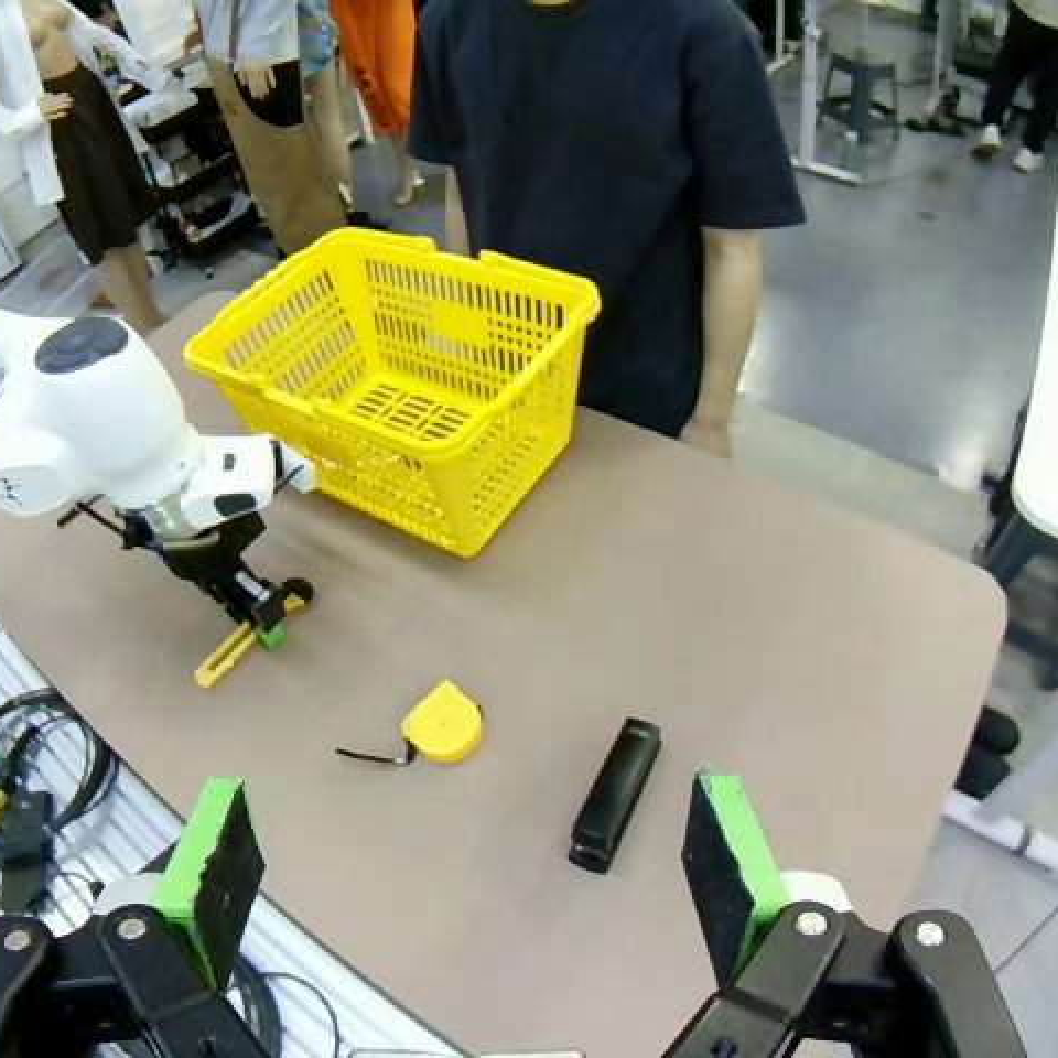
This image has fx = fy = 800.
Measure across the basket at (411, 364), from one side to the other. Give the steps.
Physical size ≈ 27.6 cm
Edges: (331, 494), (442, 251)
Size in pixels = √((442 - 331)² + (494 - 251)²) = 267 px
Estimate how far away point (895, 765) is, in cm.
56.7
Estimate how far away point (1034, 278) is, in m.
2.38
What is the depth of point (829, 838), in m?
0.54
